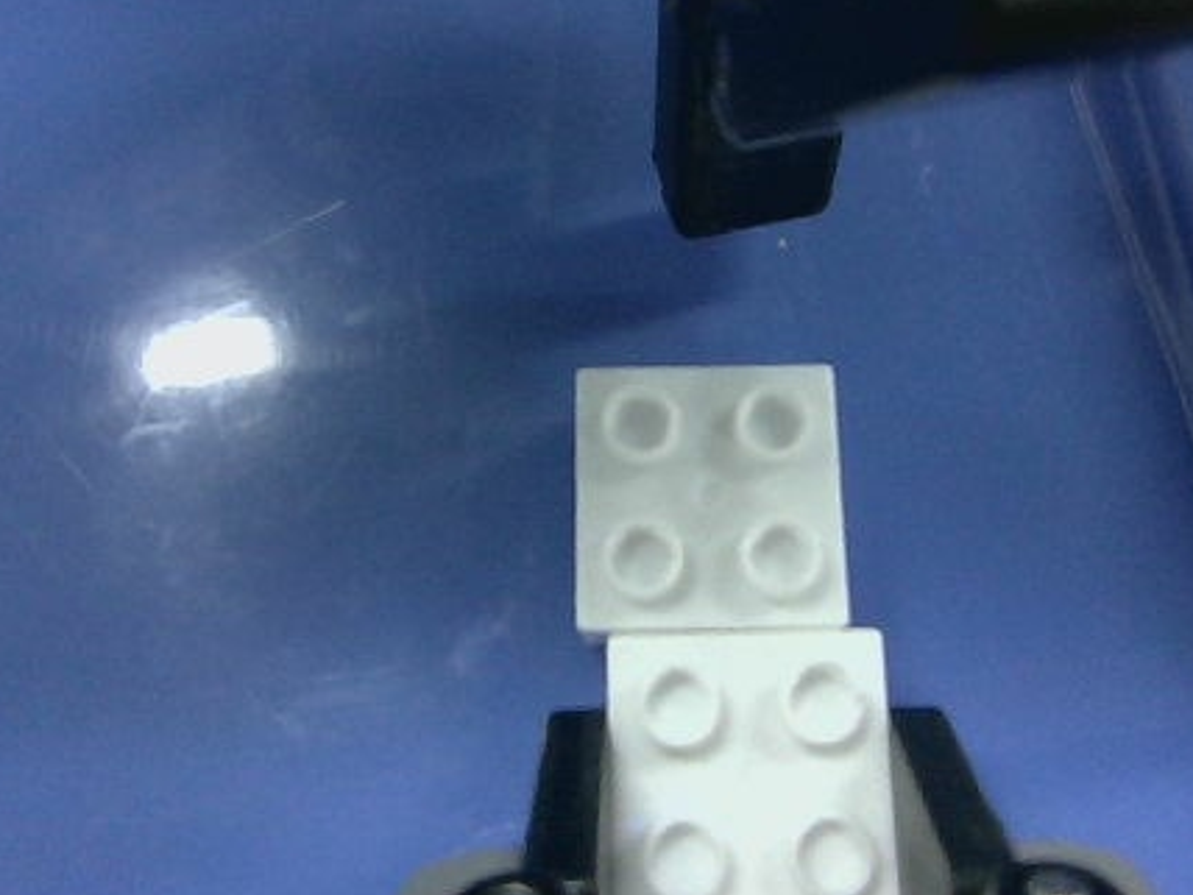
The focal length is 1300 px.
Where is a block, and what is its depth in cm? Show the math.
Position in the image: (709, 469)
Opposite edges: (578, 504), (840, 492)
Apparent size = sqrt((840 - 578)**2 + (504 - 492)**2) = 262 px
Actual size ~ 3.1 cm
Depth = focal length * actual size / apparent size = 1300 * 3.1 / 262 = 15.4 cm
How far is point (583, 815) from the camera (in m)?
0.13
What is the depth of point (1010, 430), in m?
0.18
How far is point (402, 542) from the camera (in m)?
0.17
